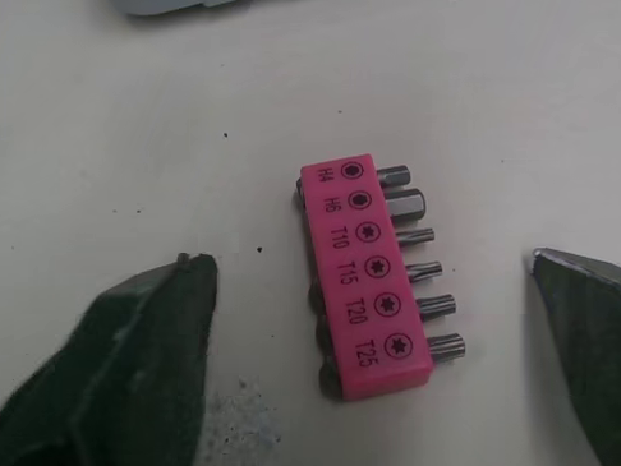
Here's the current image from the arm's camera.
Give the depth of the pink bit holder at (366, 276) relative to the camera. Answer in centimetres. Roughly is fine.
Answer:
About 9 cm
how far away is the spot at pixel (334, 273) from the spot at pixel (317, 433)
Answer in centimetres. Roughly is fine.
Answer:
About 3 cm
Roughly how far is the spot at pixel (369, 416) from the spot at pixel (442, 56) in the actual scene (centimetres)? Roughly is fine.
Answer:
About 9 cm
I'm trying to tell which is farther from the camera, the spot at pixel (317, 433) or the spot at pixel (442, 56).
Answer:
The spot at pixel (442, 56)
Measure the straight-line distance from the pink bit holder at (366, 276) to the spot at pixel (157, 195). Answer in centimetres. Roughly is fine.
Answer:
About 5 cm
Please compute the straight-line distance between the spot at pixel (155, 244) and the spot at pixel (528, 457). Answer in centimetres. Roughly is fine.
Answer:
About 8 cm
